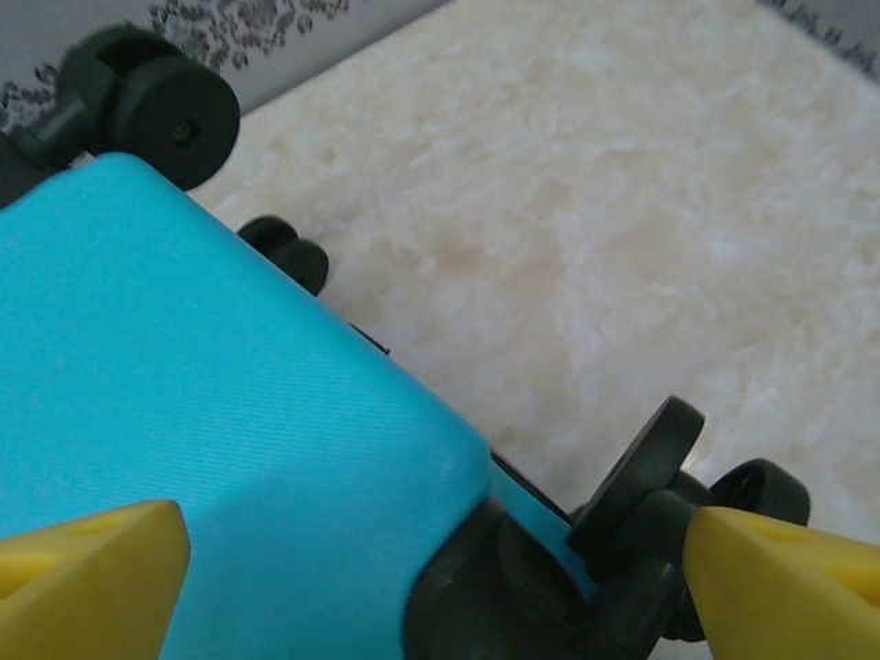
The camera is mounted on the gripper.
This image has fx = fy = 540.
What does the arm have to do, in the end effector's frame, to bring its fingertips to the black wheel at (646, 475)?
2.3 inches right, then 1.2 inches down, then 1.9 inches forward
